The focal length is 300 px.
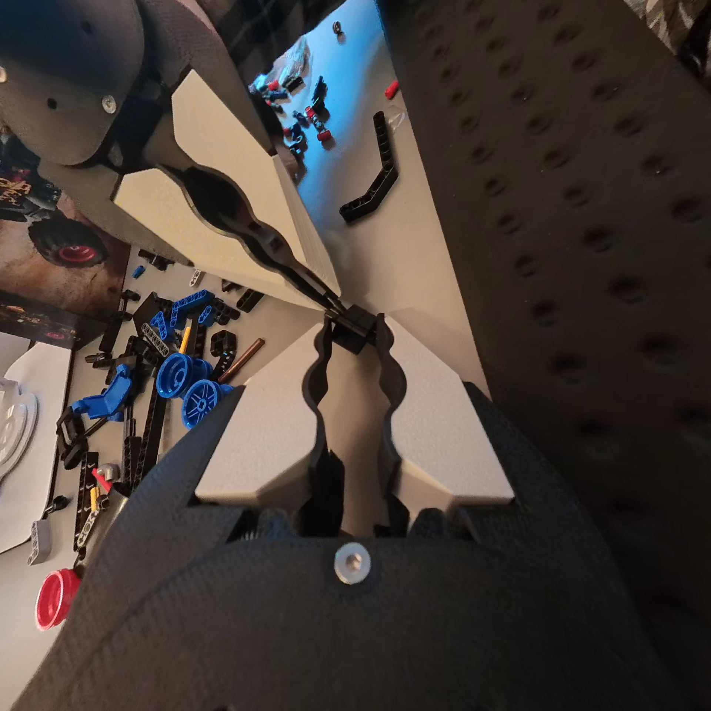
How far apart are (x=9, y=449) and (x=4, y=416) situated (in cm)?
6.9

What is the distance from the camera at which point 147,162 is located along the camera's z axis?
0.136 metres

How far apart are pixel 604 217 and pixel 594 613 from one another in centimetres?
12.1

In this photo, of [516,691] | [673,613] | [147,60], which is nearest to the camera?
[516,691]

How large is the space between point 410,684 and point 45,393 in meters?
0.431

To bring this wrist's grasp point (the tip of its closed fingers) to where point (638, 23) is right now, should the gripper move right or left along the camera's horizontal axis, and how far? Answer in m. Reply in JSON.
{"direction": "right", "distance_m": 0.117}

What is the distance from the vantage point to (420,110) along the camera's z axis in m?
0.171

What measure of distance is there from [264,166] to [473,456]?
0.436 feet

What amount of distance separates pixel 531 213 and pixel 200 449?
14.4 centimetres

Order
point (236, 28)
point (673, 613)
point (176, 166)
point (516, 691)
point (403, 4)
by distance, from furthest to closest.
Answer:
point (403, 4)
point (236, 28)
point (176, 166)
point (673, 613)
point (516, 691)

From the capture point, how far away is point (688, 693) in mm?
70

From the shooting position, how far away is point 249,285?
0.469 feet

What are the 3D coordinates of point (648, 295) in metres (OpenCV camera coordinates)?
(0.094, -0.019, 0.096)

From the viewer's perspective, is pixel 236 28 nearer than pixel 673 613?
No

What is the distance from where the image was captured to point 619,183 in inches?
4.28

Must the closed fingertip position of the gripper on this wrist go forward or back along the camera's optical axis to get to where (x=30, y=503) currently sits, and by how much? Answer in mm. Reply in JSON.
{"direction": "forward", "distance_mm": 110}

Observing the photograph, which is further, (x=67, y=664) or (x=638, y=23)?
(x=638, y=23)

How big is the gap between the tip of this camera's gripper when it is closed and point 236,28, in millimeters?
178

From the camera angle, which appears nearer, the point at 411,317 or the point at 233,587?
the point at 233,587

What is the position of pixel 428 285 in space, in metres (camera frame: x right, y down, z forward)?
(0.038, -0.036, 0.154)

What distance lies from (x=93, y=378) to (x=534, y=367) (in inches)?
14.21

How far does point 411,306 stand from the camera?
15.5cm

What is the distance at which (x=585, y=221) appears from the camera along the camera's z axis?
0.111m

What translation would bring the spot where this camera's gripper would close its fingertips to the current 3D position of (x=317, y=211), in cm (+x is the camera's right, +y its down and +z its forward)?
(-2.7, -8.6, 5.8)

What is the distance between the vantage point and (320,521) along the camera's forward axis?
142 millimetres

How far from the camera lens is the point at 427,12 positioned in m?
0.187

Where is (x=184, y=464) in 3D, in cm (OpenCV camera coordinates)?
(-4.0, 2.5, 6.9)
